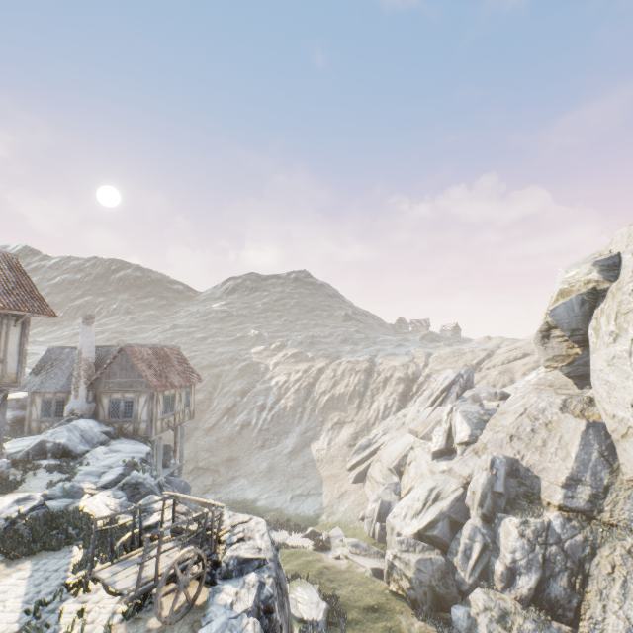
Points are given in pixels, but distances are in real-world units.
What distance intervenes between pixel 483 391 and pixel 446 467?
8953 mm

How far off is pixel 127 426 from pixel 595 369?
28.6 metres

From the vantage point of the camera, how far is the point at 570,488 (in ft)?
55.6

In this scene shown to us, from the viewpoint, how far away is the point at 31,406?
21484 millimetres

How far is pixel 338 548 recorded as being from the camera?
76.6 feet

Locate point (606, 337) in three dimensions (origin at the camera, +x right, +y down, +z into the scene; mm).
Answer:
(16094, 1179, 17547)

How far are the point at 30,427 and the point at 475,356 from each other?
58779 mm

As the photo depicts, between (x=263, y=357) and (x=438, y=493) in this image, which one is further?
(x=263, y=357)

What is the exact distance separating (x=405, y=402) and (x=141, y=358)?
120ft

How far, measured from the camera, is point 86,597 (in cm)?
672

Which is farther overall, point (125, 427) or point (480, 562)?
point (125, 427)

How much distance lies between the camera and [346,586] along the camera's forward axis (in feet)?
61.1

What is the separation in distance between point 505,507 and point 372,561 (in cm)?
932

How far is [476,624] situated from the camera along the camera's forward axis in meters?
14.9

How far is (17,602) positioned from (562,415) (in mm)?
26071

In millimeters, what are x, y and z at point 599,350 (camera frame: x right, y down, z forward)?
(16451, 1981, 18375)

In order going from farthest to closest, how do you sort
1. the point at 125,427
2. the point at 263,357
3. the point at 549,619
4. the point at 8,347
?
the point at 263,357, the point at 125,427, the point at 549,619, the point at 8,347

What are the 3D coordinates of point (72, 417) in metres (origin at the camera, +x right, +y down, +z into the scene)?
(-14.71, 6.12, 19.09)

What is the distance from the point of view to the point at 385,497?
1070 inches

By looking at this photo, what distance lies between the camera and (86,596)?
22.1 feet

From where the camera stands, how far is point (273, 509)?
30109mm

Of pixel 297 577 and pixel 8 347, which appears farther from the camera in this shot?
pixel 297 577

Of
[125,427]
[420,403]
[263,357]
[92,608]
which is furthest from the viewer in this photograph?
[263,357]
